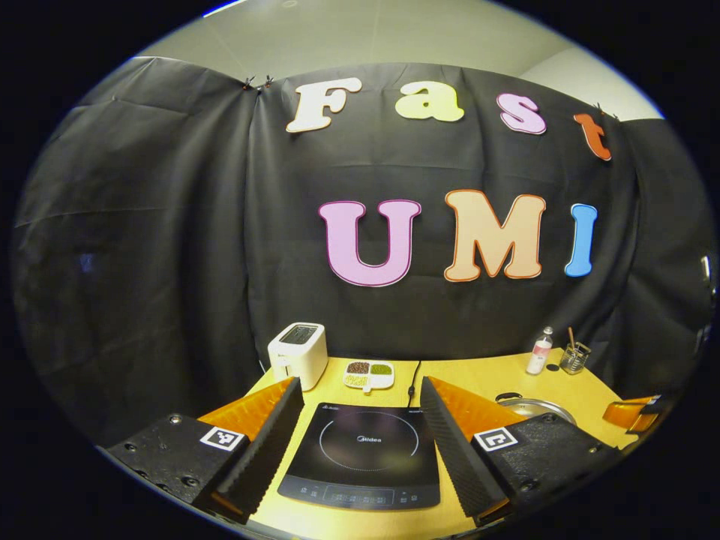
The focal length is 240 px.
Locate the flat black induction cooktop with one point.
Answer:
(366,457)

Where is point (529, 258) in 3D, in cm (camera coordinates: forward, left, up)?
(61.4, -52.8, 4.4)

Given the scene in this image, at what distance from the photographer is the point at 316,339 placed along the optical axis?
665 millimetres

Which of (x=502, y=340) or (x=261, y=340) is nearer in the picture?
(x=502, y=340)

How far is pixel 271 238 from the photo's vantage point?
75.1 cm

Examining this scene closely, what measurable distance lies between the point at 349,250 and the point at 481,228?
39.9 centimetres

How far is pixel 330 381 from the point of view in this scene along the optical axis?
2.124 ft

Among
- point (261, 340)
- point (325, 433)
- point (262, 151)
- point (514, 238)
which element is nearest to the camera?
point (325, 433)

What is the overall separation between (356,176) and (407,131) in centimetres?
23.3

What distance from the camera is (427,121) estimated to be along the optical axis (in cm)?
59.2

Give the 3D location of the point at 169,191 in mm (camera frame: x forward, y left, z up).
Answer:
(488, 543, 257)

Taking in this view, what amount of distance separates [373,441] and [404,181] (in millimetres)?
743

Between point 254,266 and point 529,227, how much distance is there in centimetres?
90.7

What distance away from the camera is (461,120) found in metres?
0.569

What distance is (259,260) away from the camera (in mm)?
758

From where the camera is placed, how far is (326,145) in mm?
664

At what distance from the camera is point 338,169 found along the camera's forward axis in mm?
674
